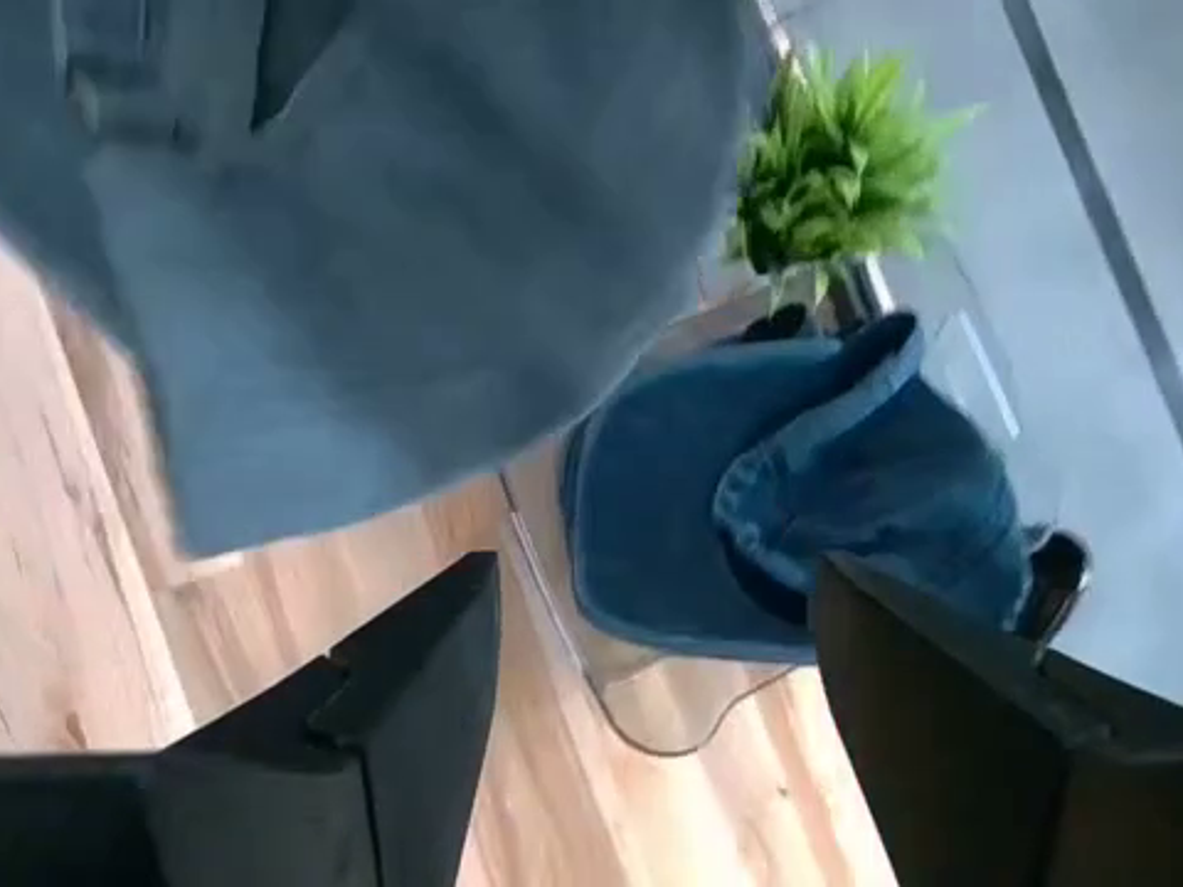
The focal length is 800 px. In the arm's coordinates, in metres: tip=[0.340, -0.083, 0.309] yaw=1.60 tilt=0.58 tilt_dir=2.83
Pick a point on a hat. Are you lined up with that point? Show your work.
Hat: at (780, 454)
Where the gripper would land: (481, 591)
Error right in the picture ≈ 0.134 m
Error up in the picture ≈ 0.064 m
Picture right, in the arm's axes = (cos(yaw), sin(yaw)) = (cos(1.60), sin(1.60)) = (-0.029, 1.000)
Picture up, in the arm's axes = (-sin(yaw), cos(yaw)) = (-1.000, -0.029)
Move = error right × picture right + error up × picture up = 0.134 × (-0.029, 1.000) + 0.064 × (-1.000, -0.029) = (-0.068, 0.132) m
Target = tip + move = (0.340, -0.083) + (-0.068, 0.132) = (0.272, 0.049) m
Distance to move = √((-0.068)² + 0.132²) = 0.148 m
Lined up (within 0.02 m)? 0.148 ≥ 0.02, so no
